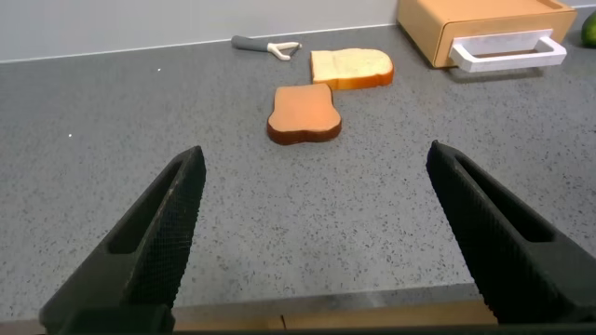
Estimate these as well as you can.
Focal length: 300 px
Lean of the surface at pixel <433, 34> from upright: 1 deg
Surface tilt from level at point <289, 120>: 1 deg
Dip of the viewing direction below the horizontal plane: 46 deg
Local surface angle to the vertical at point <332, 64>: 90 deg
